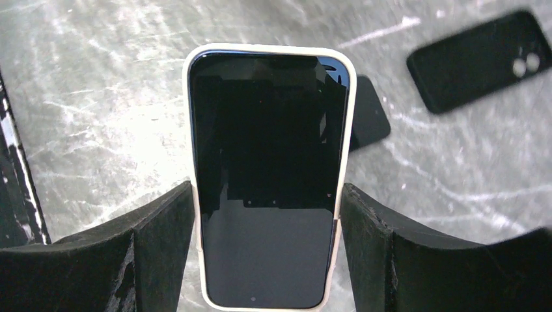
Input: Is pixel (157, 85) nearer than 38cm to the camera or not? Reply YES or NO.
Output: YES
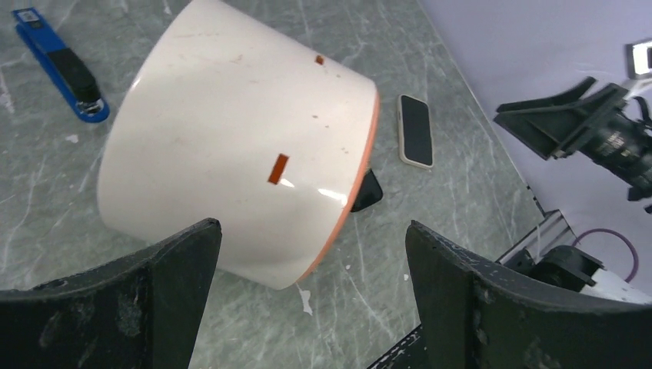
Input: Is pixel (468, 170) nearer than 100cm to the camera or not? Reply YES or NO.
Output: YES
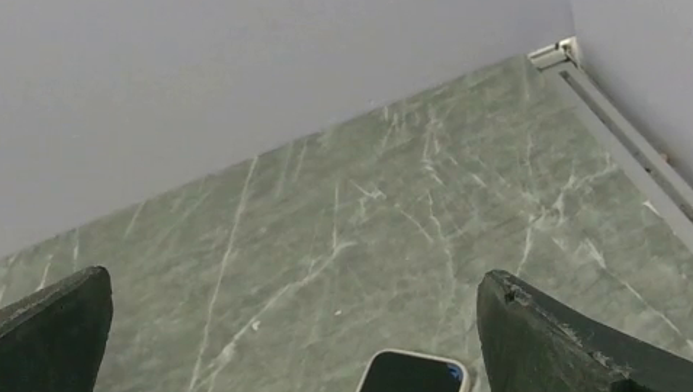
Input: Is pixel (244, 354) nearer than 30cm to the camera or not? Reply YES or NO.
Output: NO
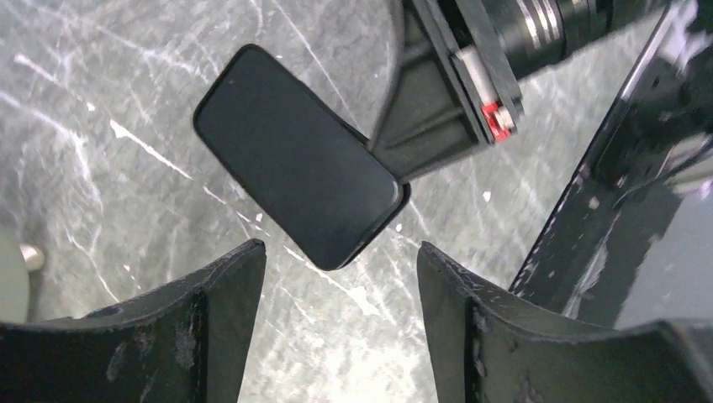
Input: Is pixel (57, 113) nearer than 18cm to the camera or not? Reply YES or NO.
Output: NO
